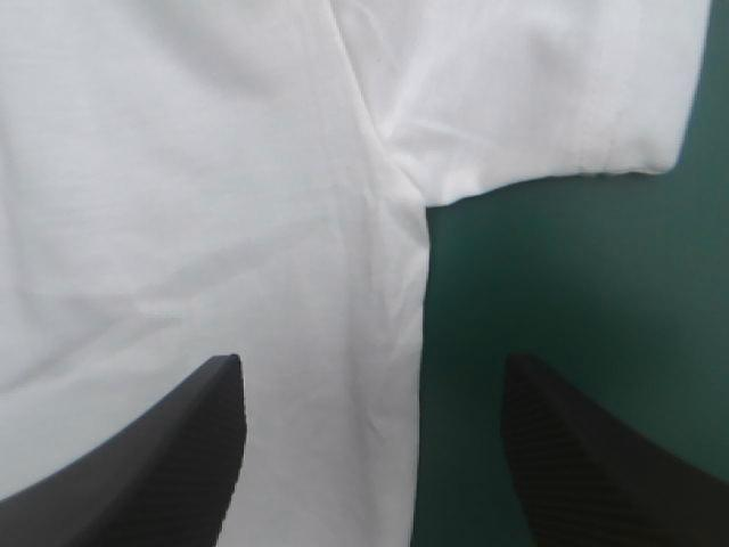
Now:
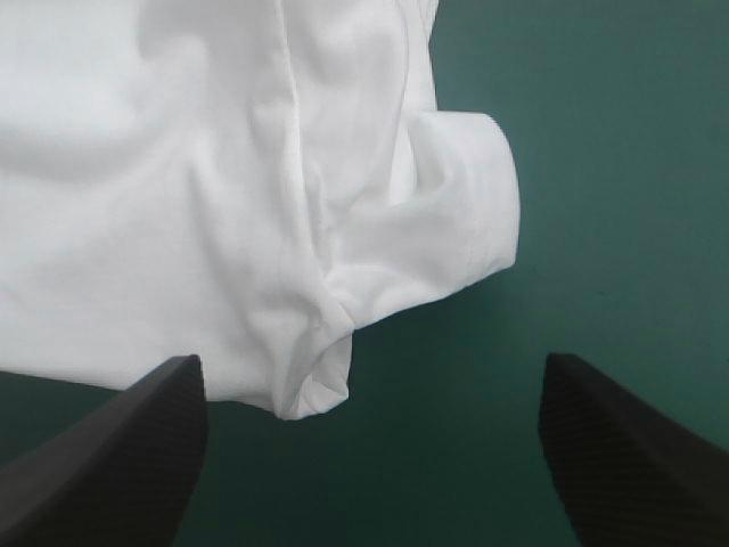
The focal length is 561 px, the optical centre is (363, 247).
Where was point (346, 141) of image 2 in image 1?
out of view
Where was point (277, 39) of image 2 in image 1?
out of view
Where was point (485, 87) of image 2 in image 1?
out of view
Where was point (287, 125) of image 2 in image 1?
out of view
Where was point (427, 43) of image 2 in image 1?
out of view
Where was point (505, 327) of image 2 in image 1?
out of view
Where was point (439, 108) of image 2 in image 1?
out of view
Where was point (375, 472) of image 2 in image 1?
out of view
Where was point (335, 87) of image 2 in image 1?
out of view
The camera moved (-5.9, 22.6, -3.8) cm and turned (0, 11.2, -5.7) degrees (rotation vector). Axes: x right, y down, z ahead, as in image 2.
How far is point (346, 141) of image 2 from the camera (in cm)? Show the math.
Same point in image 1: out of view, so can't triangulate
Depth ≈ 17.4 cm
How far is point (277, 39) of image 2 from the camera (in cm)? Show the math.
Same point in image 1: out of view, so can't triangulate
Depth ≈ 17.5 cm
